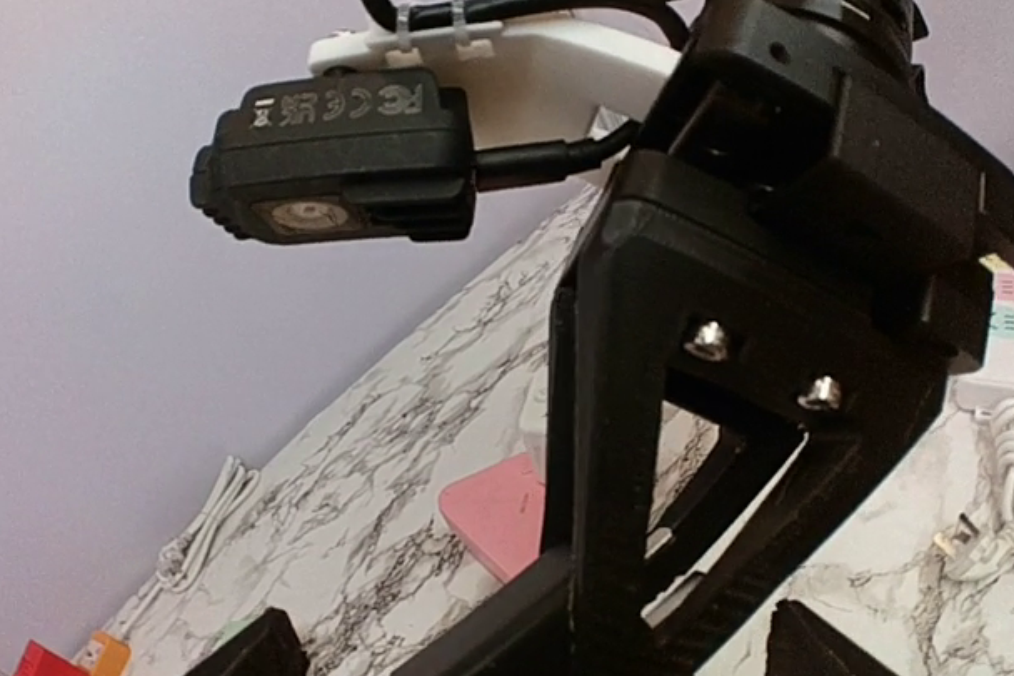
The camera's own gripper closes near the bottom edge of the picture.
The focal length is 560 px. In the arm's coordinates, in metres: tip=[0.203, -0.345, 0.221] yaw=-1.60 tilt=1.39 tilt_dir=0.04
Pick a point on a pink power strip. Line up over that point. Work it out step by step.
Pink power strip: pixel (494, 508)
Spot straight below the gripper: (534, 645)
Gap right in the image ≈ -0.097 m
Gap up in the image ≈ 0.188 m
Image right, in the arm's axes = (cos(yaw), sin(yaw)) = (cos(-1.60), sin(-1.60)) = (-0.029, -1.000)
Image up, in the arm's axes = (-sin(yaw), cos(yaw)) = (1.000, -0.029)
Move = gap right × image right + gap up × image up = -0.097 × (-0.029, -1.000) + 0.188 × (1.000, -0.029) = (0.191, 0.092) m
Target = tip + move = (0.203, -0.345) + (0.191, 0.092) = (0.394, -0.253) m
Length of the move = √(0.191² + 0.092²) = 0.212 m
Already lined up (within 0.02 m)? 0.212 ≥ 0.02, so no
